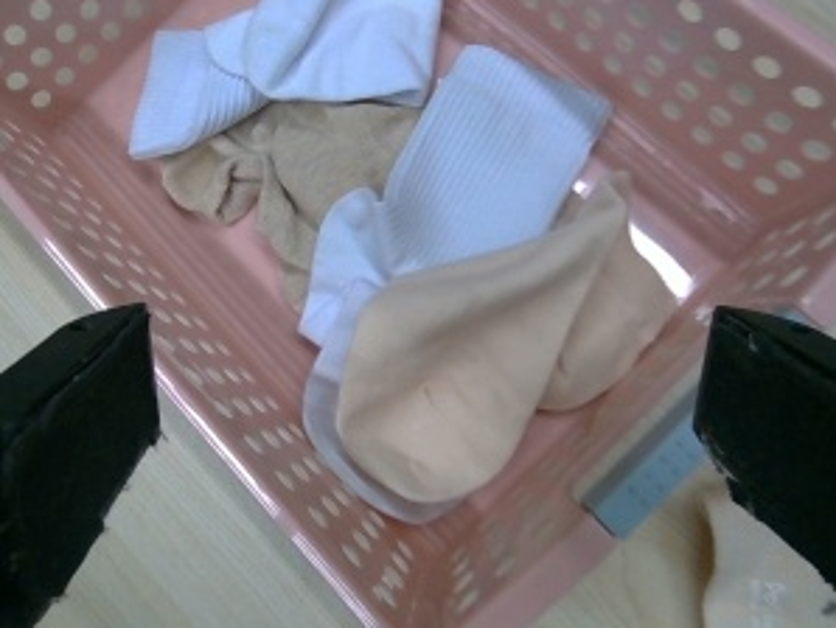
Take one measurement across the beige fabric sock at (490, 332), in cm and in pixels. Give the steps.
Physical size ≈ 13.0 cm
Endpoints: (354, 460), (624, 207)
Size in the image = √((624 − 354)² + (460 − 207)²) = 370 px
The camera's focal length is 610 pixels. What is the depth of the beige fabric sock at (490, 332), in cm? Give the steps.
Distance from the camera = focal length × physical size ÷ size in the image = 610 × 13.0 ÷ 370 = 21.4 cm
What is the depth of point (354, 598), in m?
0.167
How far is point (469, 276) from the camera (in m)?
0.216
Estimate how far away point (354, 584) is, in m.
0.170
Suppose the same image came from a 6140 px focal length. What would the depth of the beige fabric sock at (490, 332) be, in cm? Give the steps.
Distance from the camera = focal length × physical size ÷ size in the image = 6140 × 13.0 ÷ 370 = 215.7 cm
